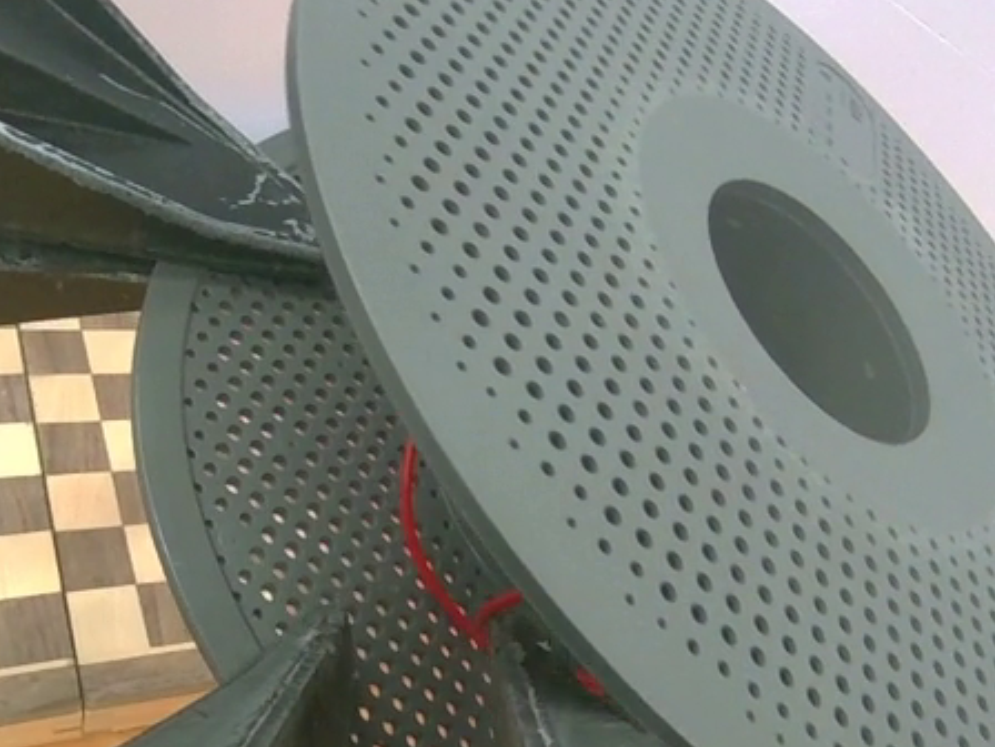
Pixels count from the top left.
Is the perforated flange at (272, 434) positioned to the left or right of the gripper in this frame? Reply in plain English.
Aligning the TCP with the perforated flange at (272, 434) requires a shift to the left.
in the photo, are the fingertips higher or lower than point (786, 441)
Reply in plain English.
In the photo, the fingertips appear lower than point (786, 441).
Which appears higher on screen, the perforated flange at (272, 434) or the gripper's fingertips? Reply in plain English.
In the camera image, the perforated flange at (272, 434) appears higher than the gripper's fingertips.
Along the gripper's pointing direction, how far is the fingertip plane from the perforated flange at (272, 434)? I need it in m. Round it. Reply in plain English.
In the gripper's forward direction, the gap from the tips to the perforated flange at (272, 434) measures 0.03 meters.
